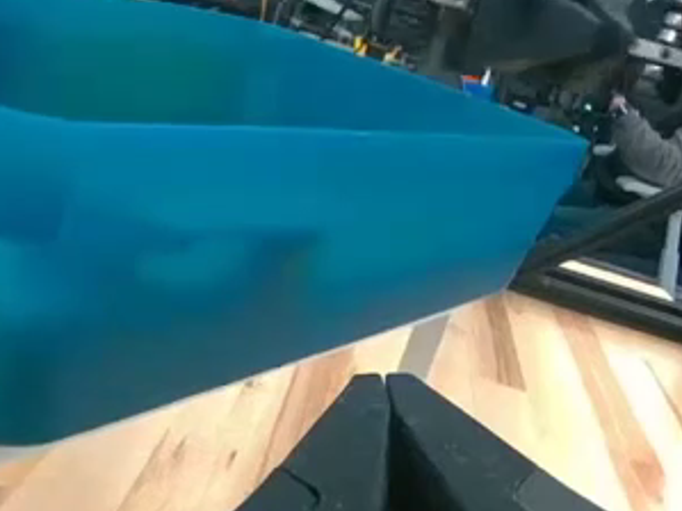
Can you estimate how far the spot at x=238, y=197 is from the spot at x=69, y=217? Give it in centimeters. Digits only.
4
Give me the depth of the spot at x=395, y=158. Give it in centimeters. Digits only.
18
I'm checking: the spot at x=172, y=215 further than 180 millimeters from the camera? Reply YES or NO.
NO.
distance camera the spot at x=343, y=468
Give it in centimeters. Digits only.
7
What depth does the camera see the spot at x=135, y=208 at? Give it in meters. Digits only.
0.12
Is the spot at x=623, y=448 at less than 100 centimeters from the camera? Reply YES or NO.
YES.
